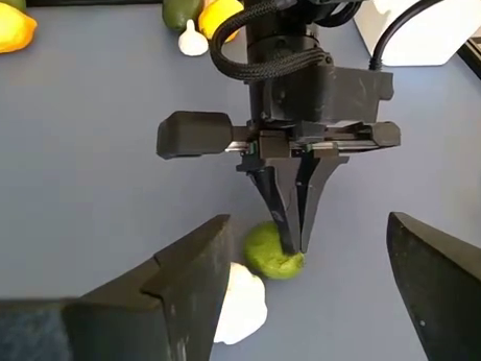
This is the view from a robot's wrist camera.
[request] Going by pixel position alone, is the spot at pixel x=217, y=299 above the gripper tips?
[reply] No.
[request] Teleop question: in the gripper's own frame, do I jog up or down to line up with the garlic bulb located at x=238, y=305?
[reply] Shift down.
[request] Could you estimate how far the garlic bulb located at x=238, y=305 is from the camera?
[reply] 24.1 centimeters from the camera.
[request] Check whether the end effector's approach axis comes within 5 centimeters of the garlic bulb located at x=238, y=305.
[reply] no
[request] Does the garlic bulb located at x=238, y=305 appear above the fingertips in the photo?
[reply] No.
